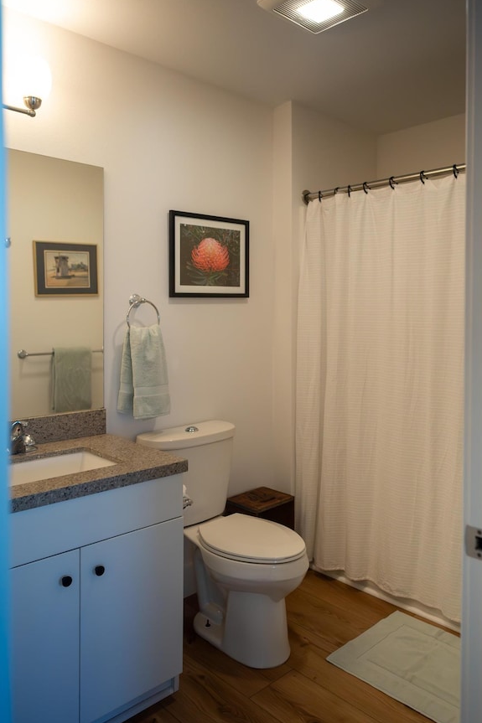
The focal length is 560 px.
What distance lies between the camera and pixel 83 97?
223cm

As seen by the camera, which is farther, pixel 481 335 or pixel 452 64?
pixel 452 64

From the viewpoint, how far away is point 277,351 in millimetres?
3108

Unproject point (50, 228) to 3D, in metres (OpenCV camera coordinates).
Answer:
(-0.71, -0.50, 2.13)

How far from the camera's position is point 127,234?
2400 millimetres

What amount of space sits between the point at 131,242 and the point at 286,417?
4.13 feet

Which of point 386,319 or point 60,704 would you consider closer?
point 60,704

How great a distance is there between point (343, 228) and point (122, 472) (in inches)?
65.8

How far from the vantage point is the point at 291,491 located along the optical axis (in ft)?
9.98

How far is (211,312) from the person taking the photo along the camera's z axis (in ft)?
9.09

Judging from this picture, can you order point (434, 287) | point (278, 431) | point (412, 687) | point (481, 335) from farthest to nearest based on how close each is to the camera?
point (278, 431) > point (434, 287) > point (412, 687) > point (481, 335)

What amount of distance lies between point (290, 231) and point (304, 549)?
162cm

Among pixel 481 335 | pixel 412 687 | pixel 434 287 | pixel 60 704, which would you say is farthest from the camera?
pixel 434 287

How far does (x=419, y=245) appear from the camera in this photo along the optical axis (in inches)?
97.9

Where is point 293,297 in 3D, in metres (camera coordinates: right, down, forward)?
(0.28, -0.34, 2.98)

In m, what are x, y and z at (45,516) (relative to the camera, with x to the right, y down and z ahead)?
(-0.55, 0.44, 1.61)

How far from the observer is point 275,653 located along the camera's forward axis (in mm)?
2162

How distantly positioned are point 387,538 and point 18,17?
2603mm

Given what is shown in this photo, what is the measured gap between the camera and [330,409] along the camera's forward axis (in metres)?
2.85

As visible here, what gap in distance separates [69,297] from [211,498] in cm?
106

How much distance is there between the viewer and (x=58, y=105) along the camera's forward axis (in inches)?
84.6

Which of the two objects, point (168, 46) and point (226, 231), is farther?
point (226, 231)

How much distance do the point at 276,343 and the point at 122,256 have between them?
1.06m
